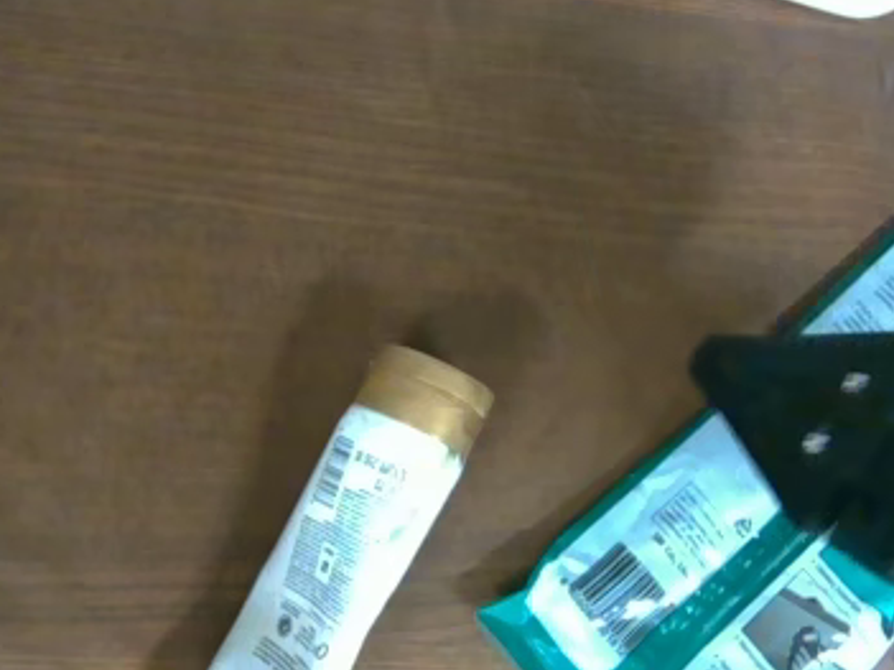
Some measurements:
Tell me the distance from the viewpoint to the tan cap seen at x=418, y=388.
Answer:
29.2 centimetres
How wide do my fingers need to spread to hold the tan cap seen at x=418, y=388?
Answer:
2.4 centimetres
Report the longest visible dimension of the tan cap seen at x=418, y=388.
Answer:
4.6 centimetres
